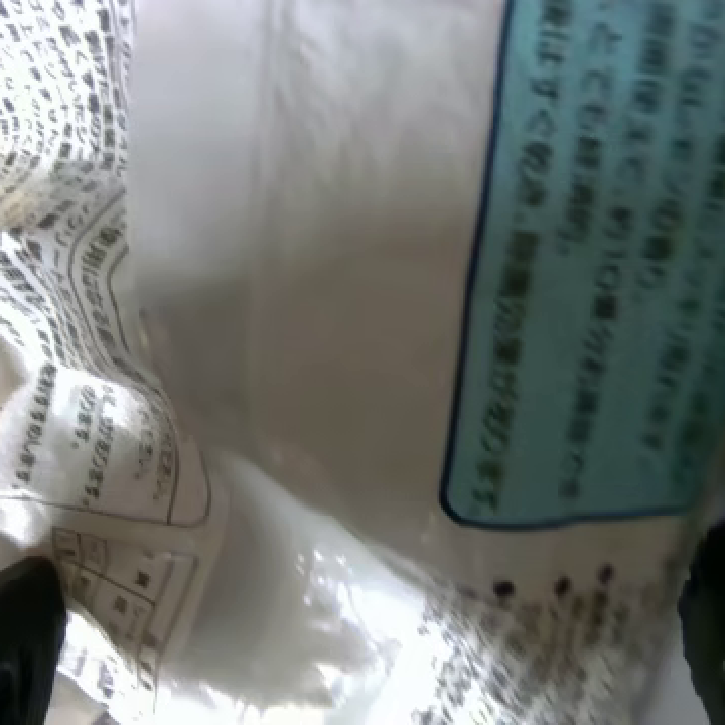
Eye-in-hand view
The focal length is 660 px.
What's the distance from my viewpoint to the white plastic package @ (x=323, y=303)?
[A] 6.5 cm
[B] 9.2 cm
[A] 6.5 cm
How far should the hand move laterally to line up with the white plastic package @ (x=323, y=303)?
0.4 cm left
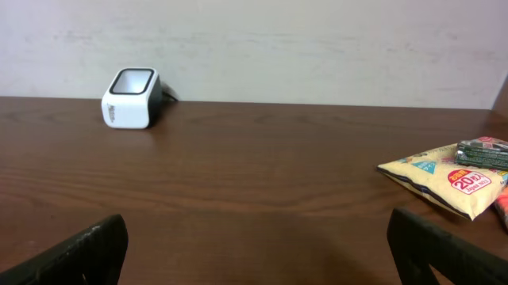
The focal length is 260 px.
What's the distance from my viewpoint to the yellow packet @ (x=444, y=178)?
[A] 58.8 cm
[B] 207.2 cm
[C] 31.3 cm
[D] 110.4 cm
[C] 31.3 cm
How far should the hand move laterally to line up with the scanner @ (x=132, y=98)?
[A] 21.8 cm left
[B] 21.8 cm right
[A] 21.8 cm left
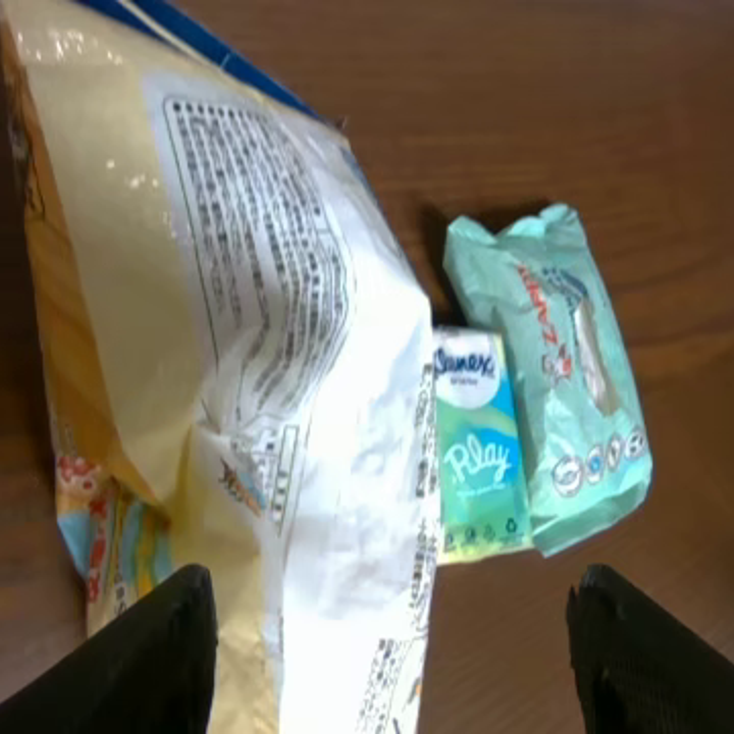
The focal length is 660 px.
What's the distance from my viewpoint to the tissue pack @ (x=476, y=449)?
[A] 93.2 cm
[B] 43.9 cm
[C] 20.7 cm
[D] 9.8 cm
[C] 20.7 cm
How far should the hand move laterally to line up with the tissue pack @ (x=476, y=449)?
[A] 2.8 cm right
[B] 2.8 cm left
[A] 2.8 cm right
